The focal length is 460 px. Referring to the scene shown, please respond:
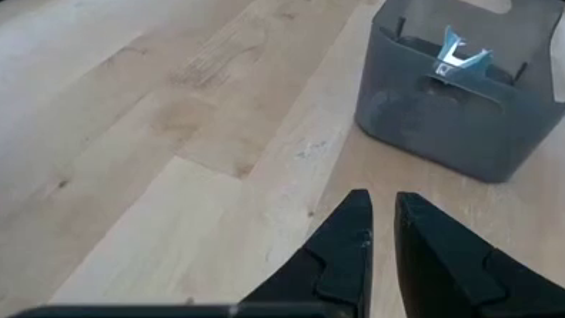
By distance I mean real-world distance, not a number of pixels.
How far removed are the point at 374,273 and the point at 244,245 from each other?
71 mm

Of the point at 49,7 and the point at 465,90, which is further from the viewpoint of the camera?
the point at 49,7

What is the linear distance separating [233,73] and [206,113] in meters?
0.056

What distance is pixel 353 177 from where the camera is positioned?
302mm

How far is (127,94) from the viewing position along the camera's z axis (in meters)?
0.330

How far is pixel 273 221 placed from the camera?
0.879ft

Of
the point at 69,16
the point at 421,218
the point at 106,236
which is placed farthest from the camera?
the point at 69,16

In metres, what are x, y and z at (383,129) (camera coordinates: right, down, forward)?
(0.071, -0.021, 0.321)

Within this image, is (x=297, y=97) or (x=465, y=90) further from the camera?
(x=297, y=97)

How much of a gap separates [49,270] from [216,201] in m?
0.086

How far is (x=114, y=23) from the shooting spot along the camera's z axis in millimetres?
392

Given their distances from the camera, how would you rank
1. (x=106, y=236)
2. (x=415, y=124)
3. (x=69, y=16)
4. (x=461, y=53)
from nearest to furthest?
(x=106, y=236), (x=415, y=124), (x=69, y=16), (x=461, y=53)

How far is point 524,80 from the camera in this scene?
0.402 metres

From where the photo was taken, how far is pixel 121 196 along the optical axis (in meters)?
0.268

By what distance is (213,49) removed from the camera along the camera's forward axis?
386 mm

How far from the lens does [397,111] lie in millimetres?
306

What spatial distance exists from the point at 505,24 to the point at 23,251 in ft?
1.354

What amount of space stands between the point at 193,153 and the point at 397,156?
0.455 ft

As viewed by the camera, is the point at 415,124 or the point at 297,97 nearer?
the point at 415,124

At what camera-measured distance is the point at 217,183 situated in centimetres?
28.3

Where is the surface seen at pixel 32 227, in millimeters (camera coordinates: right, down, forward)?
(-123, 33, 247)

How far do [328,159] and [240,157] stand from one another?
5.9cm

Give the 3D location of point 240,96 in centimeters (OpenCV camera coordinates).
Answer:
(-3.0, -4.7, 34.7)
